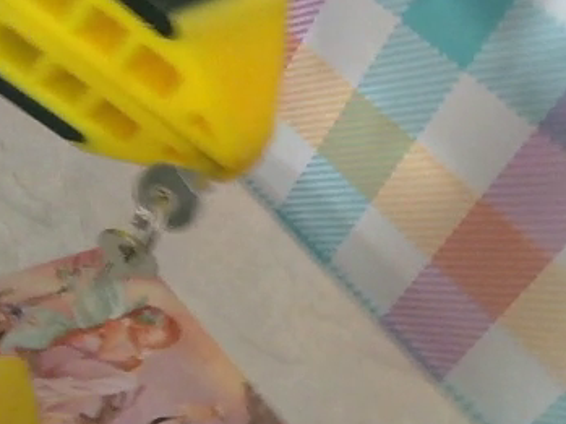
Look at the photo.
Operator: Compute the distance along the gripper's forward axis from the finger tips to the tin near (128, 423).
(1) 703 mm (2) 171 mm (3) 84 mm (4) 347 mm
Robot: 2
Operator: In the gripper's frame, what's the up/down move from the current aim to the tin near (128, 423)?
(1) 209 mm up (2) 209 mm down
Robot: 2
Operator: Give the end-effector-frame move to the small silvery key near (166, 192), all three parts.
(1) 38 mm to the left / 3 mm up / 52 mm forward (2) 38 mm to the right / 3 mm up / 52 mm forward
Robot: 1
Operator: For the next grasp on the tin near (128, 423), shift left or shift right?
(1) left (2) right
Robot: 1
